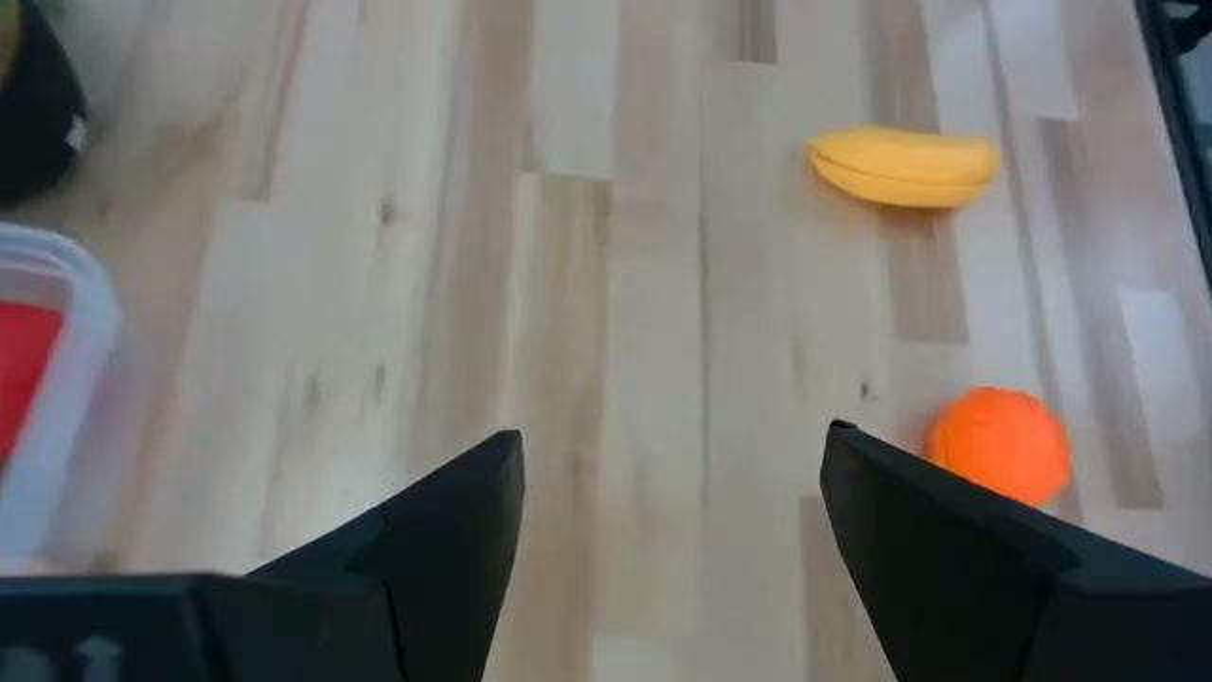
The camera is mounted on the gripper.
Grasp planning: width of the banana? 1.4 in.
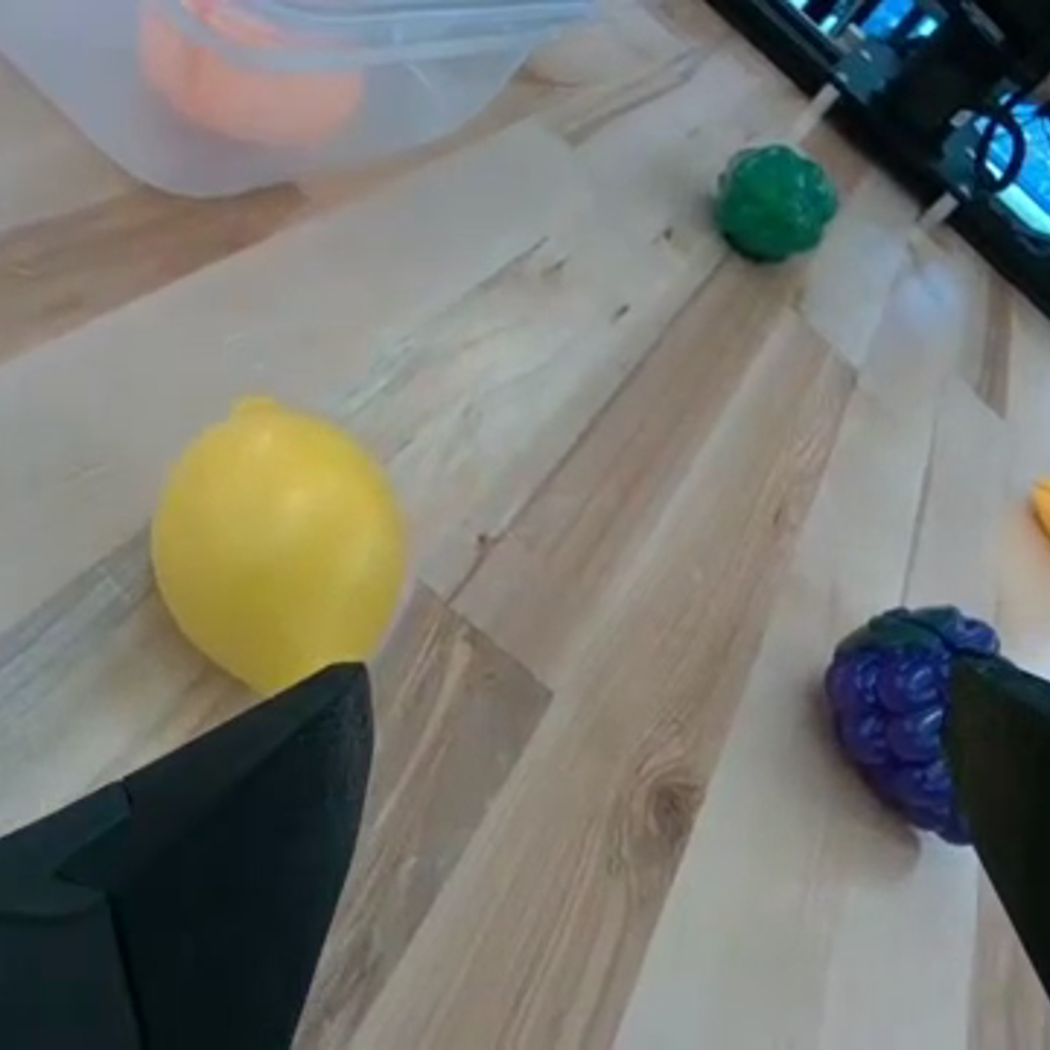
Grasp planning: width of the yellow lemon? 1.8 in.
